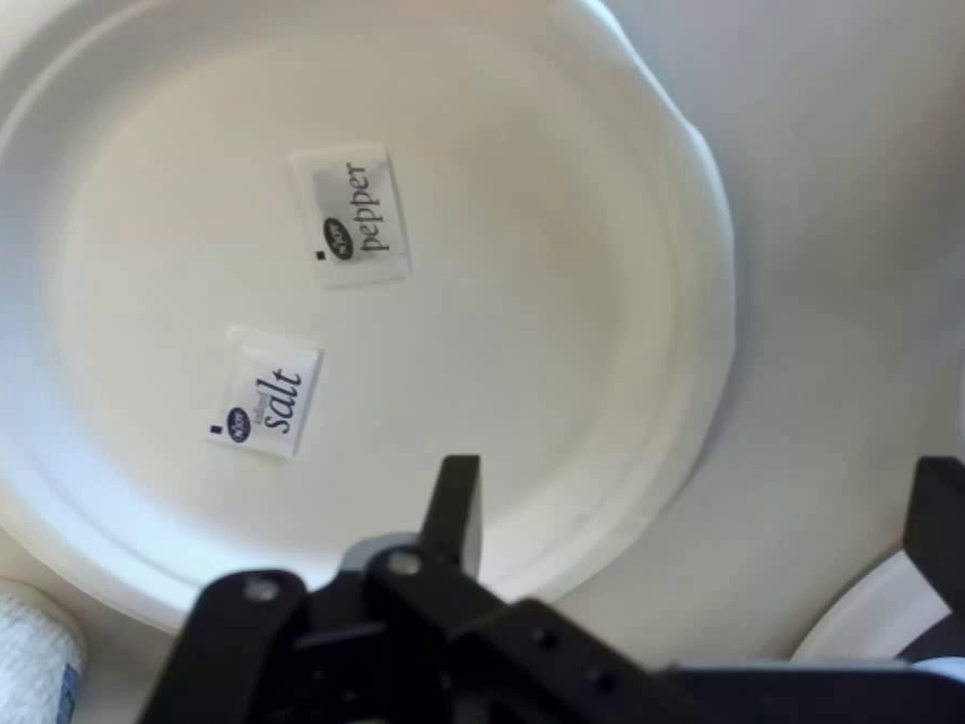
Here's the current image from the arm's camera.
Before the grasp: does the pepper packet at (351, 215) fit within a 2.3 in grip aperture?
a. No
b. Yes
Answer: b
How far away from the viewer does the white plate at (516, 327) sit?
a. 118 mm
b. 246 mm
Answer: b
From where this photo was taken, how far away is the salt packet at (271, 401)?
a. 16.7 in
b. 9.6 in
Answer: b
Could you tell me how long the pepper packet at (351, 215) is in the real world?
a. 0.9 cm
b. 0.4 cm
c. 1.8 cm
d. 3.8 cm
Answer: d
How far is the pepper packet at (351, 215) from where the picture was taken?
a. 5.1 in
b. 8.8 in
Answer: b
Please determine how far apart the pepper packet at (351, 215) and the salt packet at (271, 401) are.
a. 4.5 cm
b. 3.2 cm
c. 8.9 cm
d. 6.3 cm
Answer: d
